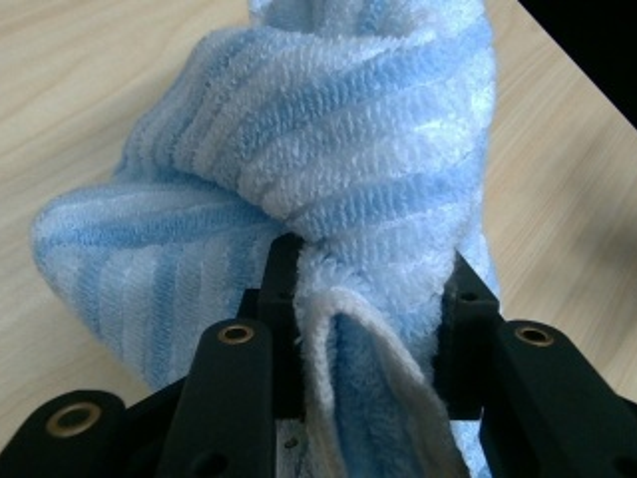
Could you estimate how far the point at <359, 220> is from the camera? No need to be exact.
Depth: 0.08 meters.
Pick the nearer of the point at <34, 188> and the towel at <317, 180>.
The towel at <317, 180>, by the look of it.
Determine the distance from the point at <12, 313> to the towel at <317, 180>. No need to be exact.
approx 0.15 meters
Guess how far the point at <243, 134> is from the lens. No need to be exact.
About 0.10 meters from the camera.
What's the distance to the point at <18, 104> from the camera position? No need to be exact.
0.19 meters.
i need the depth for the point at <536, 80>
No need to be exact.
Estimated at 0.32 meters.
